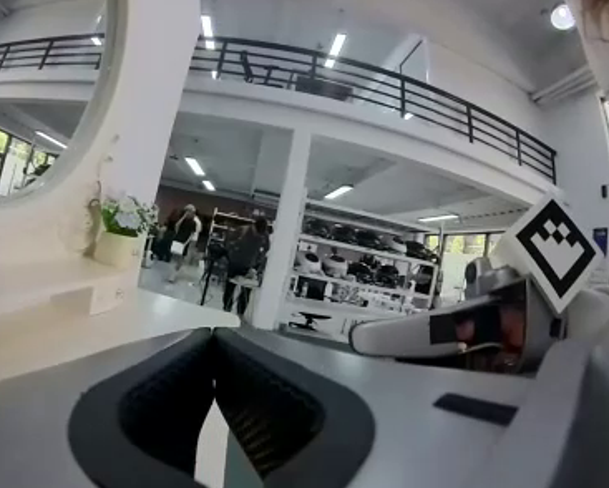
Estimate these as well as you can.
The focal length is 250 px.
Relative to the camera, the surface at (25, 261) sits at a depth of twenty-five centimetres.
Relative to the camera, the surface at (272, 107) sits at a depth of two hundred forty-six centimetres.
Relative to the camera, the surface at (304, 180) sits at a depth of two hundred fifty-four centimetres.
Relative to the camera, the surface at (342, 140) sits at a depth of two hundred sixty-nine centimetres.
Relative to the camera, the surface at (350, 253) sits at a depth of three hundred four centimetres.
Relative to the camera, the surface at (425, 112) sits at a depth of three hundred thirty centimetres.
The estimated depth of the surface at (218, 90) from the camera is two hundred twenty-five centimetres.
